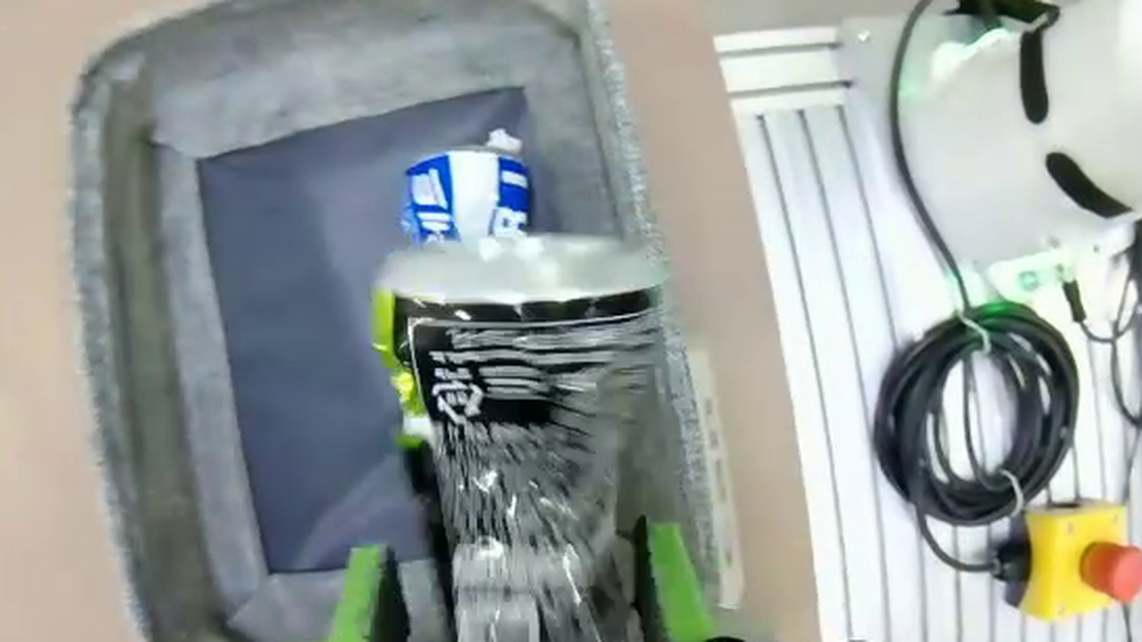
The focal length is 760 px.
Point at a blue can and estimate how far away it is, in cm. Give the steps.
Position in the image: (467, 191)
Edge pixels: (409, 189), (530, 184)
Apparent size = √((530 − 409)² + (189 − 184)²) = 121 px
True size ≈ 4.8 cm
Depth = focal length × true size ÷ apparent size = 760 × 4.8 ÷ 121 = 30.1 cm
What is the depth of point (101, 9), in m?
0.356
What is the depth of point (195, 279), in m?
0.339
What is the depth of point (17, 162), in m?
0.359
